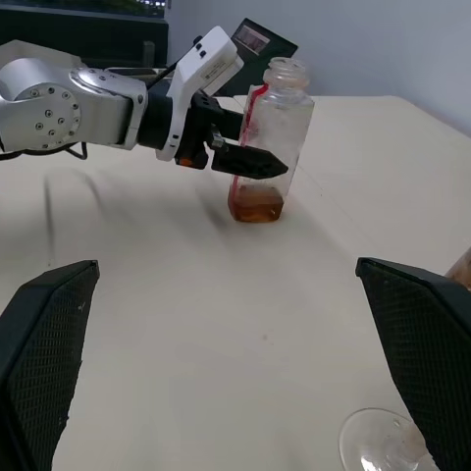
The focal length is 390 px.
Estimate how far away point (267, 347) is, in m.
0.29
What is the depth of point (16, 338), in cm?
6.3
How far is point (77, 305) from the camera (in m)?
0.09
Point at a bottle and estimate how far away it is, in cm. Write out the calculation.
Pixel: (279, 108)
Opposite edges: (251, 222), (291, 59)
Apparent size = √((291 - 251)² + (222 - 59)²) = 168 px
Real size ≈ 16.4 cm
Depth = focal length · real size / apparent size = 390 · 16.4 / 168 = 38.1 cm
